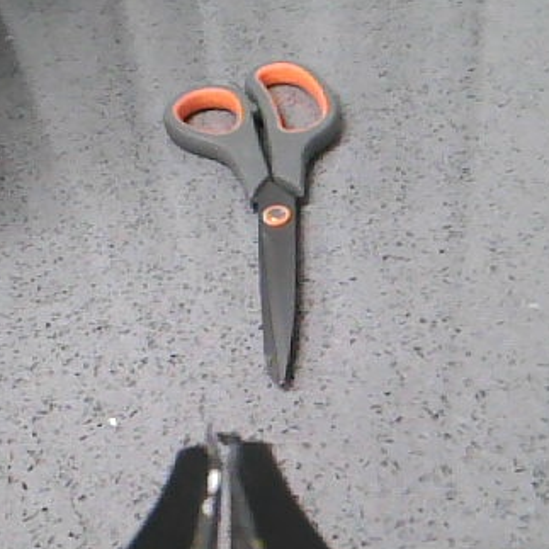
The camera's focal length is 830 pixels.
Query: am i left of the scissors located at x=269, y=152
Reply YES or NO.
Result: YES
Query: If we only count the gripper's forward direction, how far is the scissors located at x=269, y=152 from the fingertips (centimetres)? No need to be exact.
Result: 25
